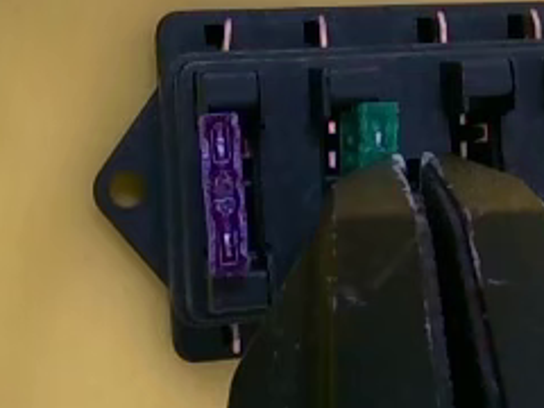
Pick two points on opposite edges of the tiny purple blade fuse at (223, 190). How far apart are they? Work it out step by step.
True size ~ 2.2 cm
Endpoints: (218, 113), (230, 276)
Size in pixels = sqrt((230 - 218)**2 + (276 - 113)**2) = 163 px
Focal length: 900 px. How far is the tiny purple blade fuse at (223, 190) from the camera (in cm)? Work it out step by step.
Distance from the camera = focal length * true size / size in pixels = 900 * 2.2 / 163 = 12.1 cm
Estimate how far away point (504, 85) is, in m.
0.132
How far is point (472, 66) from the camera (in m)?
0.131
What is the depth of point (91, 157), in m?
0.131
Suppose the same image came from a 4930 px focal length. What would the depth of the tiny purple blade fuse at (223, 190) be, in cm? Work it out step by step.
Distance from the camera = focal length * true size / size in pixels = 4930 * 2.2 / 163 = 66.5 cm
